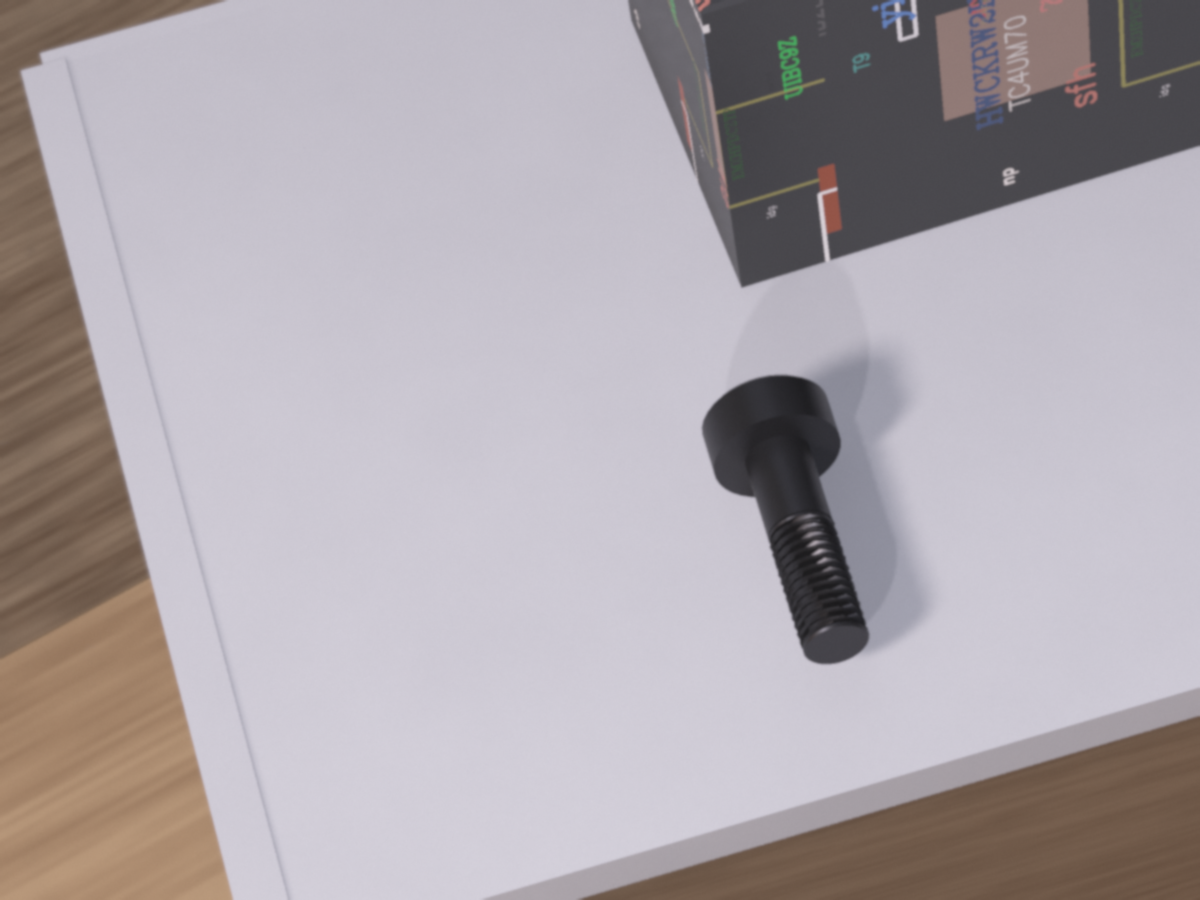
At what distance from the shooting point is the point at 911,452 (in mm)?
786

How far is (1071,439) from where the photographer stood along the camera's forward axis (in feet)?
2.573

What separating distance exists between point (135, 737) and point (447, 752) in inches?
16.55

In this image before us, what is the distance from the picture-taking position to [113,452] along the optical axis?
2351 millimetres

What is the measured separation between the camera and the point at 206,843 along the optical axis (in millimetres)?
1148

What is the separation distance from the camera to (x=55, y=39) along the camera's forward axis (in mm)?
2527

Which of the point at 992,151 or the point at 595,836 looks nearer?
the point at 595,836

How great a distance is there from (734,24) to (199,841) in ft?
1.468

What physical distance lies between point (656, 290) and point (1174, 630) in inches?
4.69

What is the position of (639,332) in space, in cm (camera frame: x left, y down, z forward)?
(-0.7, -2.1, 80.9)

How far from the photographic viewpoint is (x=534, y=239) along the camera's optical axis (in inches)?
32.46

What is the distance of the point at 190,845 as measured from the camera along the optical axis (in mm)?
1148

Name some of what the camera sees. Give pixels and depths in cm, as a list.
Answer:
- bolt (782,471): 76.6 cm

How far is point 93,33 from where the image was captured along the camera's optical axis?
2526mm

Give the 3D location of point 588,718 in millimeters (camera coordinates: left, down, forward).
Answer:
(2, 46, 762)

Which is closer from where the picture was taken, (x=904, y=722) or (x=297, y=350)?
(x=904, y=722)

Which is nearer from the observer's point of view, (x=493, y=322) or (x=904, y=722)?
(x=904, y=722)

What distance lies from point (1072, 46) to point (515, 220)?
111mm
